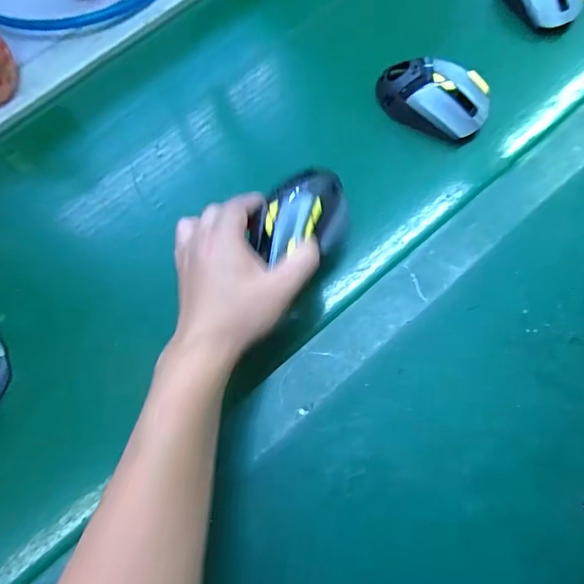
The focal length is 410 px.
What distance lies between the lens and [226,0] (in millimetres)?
564

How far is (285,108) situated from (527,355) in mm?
555

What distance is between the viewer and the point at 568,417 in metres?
0.313

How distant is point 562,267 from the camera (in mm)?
352

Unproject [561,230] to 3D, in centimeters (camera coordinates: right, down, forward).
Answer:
(25.8, -5.8, 36.4)

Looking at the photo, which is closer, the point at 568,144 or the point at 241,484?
the point at 241,484

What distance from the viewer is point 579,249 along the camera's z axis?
1.166 ft

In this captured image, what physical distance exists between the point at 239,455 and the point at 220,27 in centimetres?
54.2

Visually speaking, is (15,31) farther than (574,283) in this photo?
Yes

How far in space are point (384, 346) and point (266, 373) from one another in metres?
0.108

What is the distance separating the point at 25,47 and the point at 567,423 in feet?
2.197

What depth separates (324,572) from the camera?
1.019 ft

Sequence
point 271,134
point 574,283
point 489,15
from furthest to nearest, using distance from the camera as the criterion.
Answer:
point 271,134 → point 489,15 → point 574,283

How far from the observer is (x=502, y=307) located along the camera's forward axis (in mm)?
350

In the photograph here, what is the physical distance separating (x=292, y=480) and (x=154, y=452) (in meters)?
0.119

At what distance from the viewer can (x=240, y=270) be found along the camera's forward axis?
0.998 ft

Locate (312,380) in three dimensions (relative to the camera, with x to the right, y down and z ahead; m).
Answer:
(0.020, 0.079, 0.356)

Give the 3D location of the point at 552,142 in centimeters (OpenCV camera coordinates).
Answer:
(26.9, -15.2, 40.2)

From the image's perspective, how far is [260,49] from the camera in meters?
0.636

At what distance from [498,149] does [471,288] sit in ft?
0.531

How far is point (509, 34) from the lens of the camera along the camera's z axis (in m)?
0.463

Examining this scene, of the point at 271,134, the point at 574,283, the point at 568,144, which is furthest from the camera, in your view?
the point at 271,134
